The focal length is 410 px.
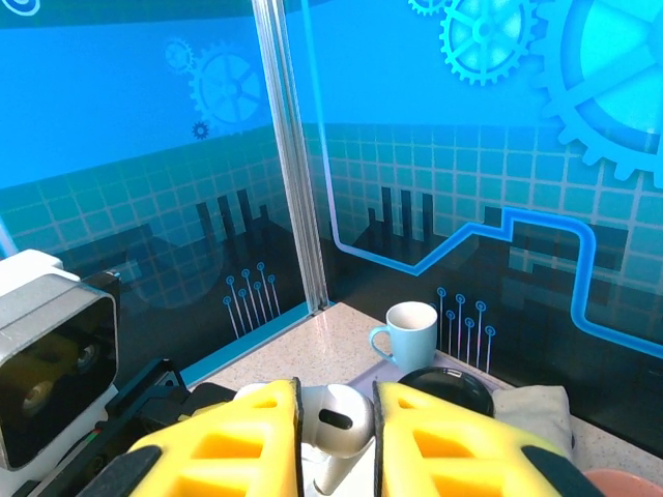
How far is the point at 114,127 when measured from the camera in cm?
62.7

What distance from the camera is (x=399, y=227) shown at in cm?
71.6

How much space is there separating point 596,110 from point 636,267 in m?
0.184

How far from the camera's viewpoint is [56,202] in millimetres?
599

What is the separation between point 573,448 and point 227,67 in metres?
0.800

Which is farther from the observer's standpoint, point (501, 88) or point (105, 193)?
point (105, 193)

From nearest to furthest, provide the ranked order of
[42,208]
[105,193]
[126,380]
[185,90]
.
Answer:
[42,208] → [105,193] → [185,90] → [126,380]

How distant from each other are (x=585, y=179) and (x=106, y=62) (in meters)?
0.676

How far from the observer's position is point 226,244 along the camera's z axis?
805 mm

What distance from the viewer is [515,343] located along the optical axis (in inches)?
24.39

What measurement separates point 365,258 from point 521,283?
0.320 m

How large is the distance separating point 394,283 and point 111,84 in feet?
1.899

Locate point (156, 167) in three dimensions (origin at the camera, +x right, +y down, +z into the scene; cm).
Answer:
(-29.8, -14.5, 68.3)

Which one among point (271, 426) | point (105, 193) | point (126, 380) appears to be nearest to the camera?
point (271, 426)

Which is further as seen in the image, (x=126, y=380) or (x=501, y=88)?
(x=126, y=380)

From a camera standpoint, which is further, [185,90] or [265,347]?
[265,347]

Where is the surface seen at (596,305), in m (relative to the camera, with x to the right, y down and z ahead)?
(0.333, 0.067, 0.508)

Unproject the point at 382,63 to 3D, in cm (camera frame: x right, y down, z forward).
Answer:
(7.6, -29.0, 61.9)

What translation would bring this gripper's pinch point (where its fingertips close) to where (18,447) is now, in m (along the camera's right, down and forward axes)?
(-0.097, 0.024, 0.028)

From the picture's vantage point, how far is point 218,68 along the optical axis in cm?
71.1

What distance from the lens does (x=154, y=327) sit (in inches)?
29.36

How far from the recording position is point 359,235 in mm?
806

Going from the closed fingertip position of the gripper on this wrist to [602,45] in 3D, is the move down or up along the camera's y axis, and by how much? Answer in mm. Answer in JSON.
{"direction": "up", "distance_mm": 248}

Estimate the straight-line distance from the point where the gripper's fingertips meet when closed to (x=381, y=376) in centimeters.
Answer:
63.1

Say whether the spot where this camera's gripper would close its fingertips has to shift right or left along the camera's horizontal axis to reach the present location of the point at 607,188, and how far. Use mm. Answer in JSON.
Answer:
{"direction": "right", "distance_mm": 309}

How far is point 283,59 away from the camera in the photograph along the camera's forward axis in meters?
0.757

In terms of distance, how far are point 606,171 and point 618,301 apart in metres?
0.161
